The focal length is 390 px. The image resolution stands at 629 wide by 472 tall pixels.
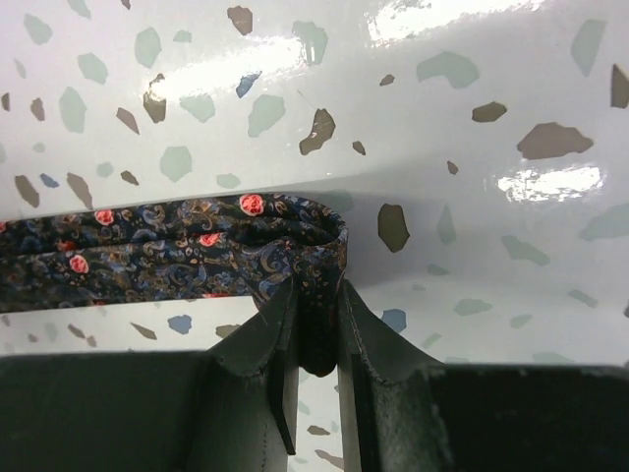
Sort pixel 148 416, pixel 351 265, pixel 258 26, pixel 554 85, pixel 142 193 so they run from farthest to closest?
pixel 142 193
pixel 351 265
pixel 258 26
pixel 554 85
pixel 148 416

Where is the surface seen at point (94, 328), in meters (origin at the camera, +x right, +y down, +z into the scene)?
(-0.147, 0.056, 0.248)

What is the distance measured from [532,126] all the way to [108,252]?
0.195 metres

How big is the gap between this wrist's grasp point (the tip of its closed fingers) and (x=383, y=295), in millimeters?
35

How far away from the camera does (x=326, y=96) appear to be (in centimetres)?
14.2

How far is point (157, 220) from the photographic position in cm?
18.6

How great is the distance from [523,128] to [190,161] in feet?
0.437

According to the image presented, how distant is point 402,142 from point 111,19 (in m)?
0.128

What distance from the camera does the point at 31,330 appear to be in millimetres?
273

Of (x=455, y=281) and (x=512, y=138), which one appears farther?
(x=455, y=281)

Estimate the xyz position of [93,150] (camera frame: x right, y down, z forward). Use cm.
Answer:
(-11.2, -4.4, 18.7)

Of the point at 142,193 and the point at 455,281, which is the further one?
the point at 142,193

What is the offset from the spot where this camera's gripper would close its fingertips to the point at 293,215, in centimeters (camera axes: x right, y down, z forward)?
(-1.1, -2.9, 1.1)

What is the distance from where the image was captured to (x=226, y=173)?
0.169m

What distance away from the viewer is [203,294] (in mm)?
195

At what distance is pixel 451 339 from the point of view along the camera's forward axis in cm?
16.8

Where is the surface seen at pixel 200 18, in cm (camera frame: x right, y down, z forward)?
(-4.6, -8.4, 14.4)

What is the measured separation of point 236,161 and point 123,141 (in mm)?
59

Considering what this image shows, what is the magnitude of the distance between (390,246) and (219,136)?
8.5 cm

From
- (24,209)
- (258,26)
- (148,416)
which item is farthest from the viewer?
(24,209)

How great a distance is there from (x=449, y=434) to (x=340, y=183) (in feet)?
0.426

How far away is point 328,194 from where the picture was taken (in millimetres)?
158

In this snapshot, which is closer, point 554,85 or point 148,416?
point 148,416

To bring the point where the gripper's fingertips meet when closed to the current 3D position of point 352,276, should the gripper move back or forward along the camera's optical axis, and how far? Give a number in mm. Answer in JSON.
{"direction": "forward", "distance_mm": 21}

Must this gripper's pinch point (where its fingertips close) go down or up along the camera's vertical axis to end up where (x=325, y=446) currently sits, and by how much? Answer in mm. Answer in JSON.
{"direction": "down", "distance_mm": 101}

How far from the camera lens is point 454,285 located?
0.157m

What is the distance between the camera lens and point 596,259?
135 millimetres
